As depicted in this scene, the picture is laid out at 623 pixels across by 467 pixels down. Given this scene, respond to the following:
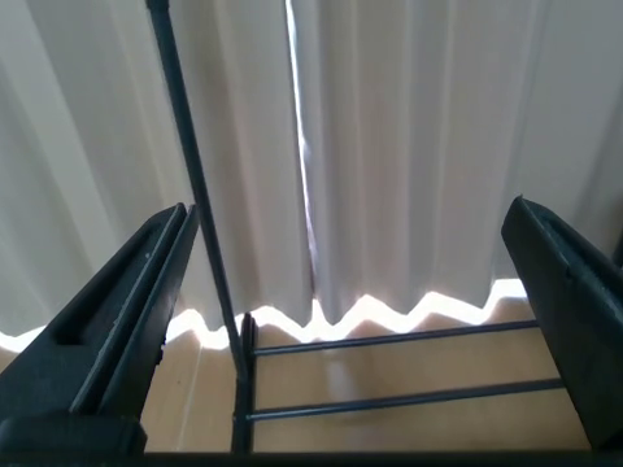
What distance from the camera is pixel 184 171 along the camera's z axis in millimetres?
793

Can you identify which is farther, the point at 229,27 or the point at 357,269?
the point at 357,269

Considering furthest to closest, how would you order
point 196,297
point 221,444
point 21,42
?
point 196,297, point 221,444, point 21,42

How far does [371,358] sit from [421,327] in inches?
6.05

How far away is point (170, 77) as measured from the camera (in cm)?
54.5

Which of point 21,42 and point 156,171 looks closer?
point 21,42

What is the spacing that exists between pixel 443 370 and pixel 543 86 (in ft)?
2.04

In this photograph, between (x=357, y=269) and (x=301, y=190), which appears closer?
(x=301, y=190)

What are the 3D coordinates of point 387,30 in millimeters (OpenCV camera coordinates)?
(126, -340, 702)

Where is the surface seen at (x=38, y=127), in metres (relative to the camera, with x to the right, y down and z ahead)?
(-0.523, -0.203, 0.811)

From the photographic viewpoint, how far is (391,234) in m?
0.93

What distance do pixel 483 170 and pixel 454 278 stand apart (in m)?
0.29

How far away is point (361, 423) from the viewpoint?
2.800ft

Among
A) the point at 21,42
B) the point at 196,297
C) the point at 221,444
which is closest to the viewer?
the point at 21,42

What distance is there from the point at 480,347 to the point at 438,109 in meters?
0.55

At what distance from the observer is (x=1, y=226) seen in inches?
35.76

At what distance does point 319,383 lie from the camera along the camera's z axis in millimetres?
939

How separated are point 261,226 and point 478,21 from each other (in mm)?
569

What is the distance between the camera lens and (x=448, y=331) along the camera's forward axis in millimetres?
1012

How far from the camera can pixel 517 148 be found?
82.8 cm

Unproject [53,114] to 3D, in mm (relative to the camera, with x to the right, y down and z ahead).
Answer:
(-466, -215, 766)

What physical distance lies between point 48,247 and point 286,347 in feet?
1.92

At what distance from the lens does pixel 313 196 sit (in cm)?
85.3
